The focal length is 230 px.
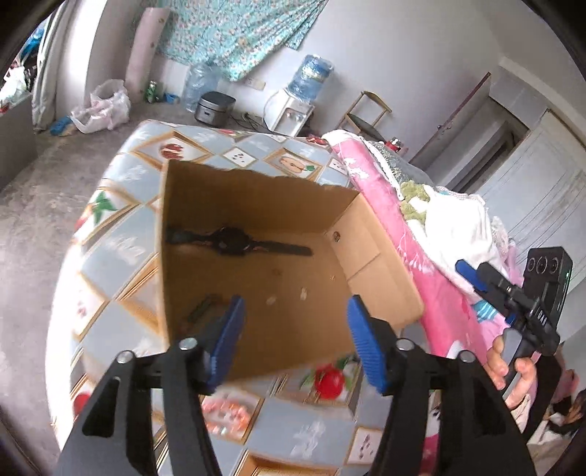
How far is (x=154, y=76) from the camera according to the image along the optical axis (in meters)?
1.120

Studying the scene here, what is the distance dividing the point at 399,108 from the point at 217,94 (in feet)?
5.858

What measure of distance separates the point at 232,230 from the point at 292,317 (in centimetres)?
14.6

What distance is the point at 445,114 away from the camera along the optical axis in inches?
75.80

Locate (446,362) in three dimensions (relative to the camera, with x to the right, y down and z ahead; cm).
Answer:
(6.0, 4.5, 6.4)

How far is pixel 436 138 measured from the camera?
1.872m

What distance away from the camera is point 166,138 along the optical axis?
0.382 m

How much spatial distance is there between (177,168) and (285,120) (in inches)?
67.32

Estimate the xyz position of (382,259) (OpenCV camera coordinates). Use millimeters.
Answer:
(134, 18, 318)

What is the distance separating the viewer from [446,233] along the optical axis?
0.536 metres

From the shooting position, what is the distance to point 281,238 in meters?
0.366

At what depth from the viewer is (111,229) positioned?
23.0 cm

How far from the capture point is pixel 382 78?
5.105ft

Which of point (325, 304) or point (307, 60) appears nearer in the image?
point (325, 304)

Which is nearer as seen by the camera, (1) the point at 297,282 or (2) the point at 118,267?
(2) the point at 118,267

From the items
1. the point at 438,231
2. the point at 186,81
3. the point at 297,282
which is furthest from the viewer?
the point at 186,81

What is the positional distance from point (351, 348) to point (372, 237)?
173 millimetres

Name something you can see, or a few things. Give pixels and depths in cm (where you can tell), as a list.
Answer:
- water dispenser [293,99]
- pink blanket [414,256]: 49.7 cm
- open cardboard box [381,264]: 31.9 cm
- beaded bracelet [200,309]
- patterned cloth [121,234]: 23.5 cm
- black watch [234,242]: 30.3 cm
